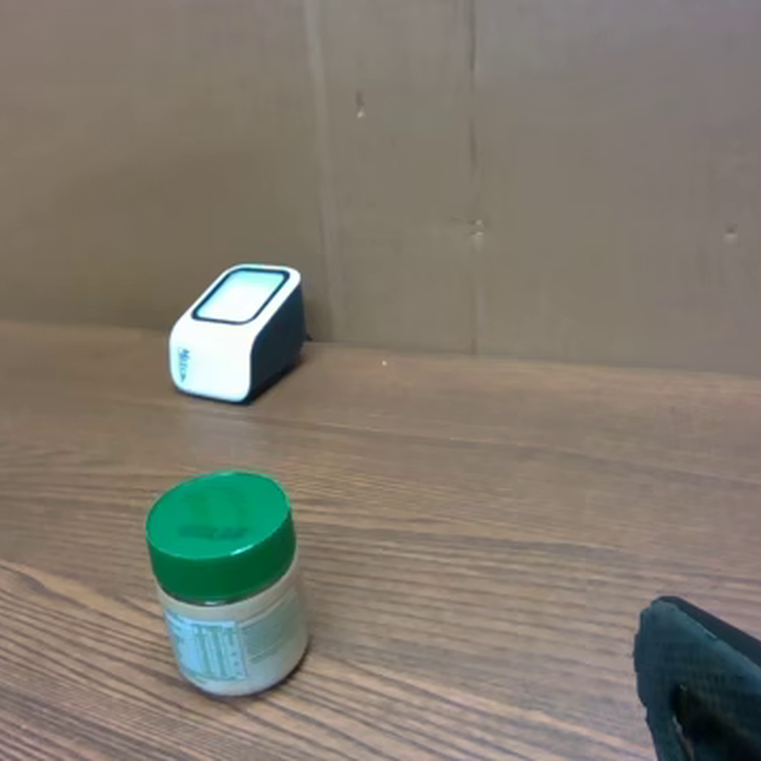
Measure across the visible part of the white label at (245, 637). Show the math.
True span ≈ 5.6 cm
Opposite edges: (176, 651), (298, 628)
Apparent span = √((298 − 176)² + (651 − 628)²) = 124 px
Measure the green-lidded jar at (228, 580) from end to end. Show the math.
True span ≈ 10.1 cm
Opposite edges: (211, 473), (247, 692)
Apparent span = √((247 − 211)² + (692 − 473)²) = 222 px
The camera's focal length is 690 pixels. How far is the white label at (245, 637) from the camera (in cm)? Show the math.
Depth = focal length × true span / apparent span = 690 × 5.6 / 124 = 31.2 cm
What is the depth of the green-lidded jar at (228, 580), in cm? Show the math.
Depth = focal length × true span / apparent span = 690 × 10.1 / 222 = 31.4 cm
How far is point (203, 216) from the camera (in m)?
0.72
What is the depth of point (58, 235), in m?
0.84
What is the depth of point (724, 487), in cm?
42.4
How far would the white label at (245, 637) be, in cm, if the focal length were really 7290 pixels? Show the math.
Depth = focal length × true span / apparent span = 7290 × 5.6 / 124 = 329.2 cm
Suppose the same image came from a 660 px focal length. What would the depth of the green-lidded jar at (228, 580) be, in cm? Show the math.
Depth = focal length × true span / apparent span = 660 × 10.1 / 222 = 30.0 cm
